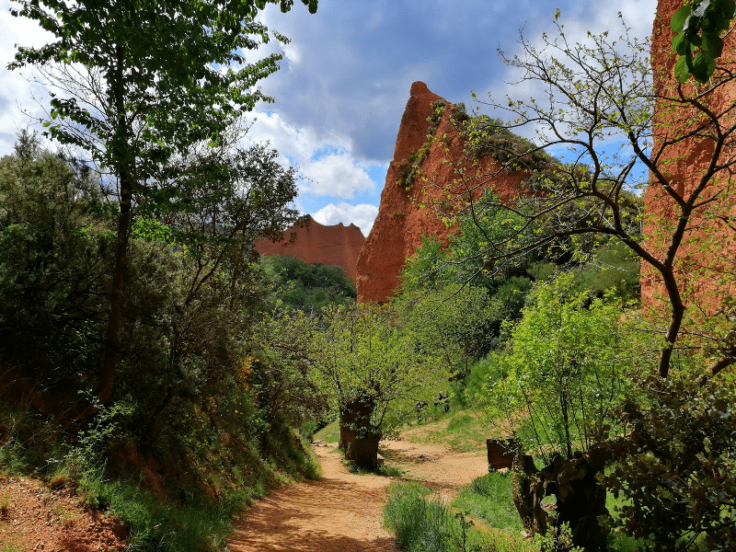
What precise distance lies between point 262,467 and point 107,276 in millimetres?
5464

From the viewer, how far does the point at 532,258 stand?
1006 inches

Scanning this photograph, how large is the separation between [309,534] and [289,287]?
8.08 m

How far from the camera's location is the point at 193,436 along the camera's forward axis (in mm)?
7125

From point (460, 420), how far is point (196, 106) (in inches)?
649

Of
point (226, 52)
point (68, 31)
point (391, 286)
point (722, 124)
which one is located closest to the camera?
point (68, 31)

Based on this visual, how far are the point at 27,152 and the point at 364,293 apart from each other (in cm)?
3306

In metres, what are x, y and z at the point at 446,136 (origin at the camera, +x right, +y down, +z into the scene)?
(0.98, -1.73, 5.31)

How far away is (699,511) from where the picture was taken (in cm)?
301

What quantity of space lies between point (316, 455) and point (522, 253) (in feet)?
41.5

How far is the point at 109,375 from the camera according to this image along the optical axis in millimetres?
5062

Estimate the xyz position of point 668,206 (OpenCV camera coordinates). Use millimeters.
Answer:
(7448, -1722, 10609)

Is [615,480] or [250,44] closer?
[615,480]

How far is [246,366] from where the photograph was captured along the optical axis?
9.65 meters

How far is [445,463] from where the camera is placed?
45.2ft

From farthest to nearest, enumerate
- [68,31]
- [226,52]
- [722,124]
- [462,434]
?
[462,434] → [722,124] → [226,52] → [68,31]

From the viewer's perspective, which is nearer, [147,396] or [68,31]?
[68,31]

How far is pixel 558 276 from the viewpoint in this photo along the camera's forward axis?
7.07 m

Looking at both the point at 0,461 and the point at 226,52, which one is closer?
the point at 0,461

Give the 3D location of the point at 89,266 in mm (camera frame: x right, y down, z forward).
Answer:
(-3562, -124, 5477)

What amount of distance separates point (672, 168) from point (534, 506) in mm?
9668

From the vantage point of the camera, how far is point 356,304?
20.5 m

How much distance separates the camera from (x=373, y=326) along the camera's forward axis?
1445 centimetres
